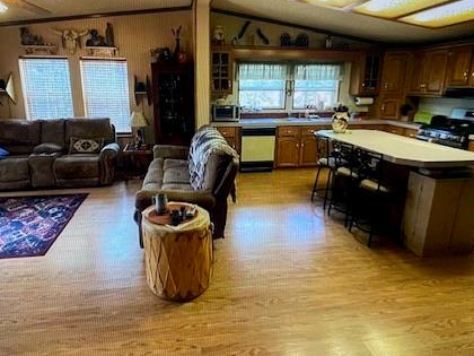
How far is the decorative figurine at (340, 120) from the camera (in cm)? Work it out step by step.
Opposite edges: (343, 105), (338, 132)
True size ≈ 36.6 cm
Apparent size = √((343 - 338)² + (132 - 105)²) = 27 px
Focal length ≈ 320 px
Distance = focal length · true size / apparent size = 320 · 36.6 / 27 = 433.8 cm
